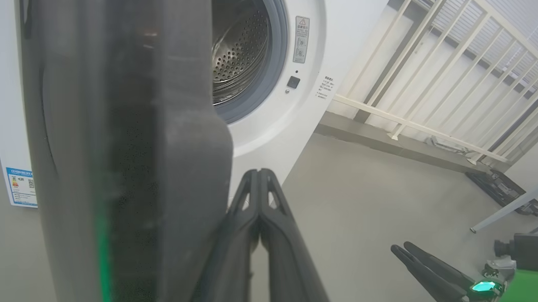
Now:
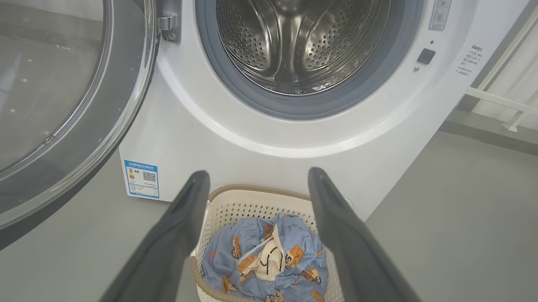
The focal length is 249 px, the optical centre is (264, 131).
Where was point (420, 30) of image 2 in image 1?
[287, 62]
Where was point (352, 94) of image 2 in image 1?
[238, 109]
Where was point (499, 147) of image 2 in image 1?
[383, 153]
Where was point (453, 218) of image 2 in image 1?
[338, 212]
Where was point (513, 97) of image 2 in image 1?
[395, 112]
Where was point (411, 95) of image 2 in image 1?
[285, 111]
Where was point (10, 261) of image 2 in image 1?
out of view
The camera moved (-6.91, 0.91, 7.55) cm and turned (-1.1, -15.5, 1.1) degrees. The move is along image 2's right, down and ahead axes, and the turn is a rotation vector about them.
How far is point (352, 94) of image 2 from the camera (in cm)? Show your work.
Same point in image 1: (238, 109)
Lens distortion: small
Without the rotation = (238, 109) rotated by (1.1, 15.5, -1.1) degrees = (305, 104)
Disparity in x = 305 - 352 = -47 px
Pixels from centre = 305 - 264 = 41 px
Depth = (focal length * move right - pixels from centre * move ahead) / disparity = (249 * (-6.91) - 41 * 7.55) / (-47) = (-1720.59 - 309.55) / (-47) = -2030.14 / (-47) = 43.2 cm
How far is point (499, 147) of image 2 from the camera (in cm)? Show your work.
Same point in image 1: (383, 153)
Lens distortion: too large to triangulate
Depth: about 133.4 cm
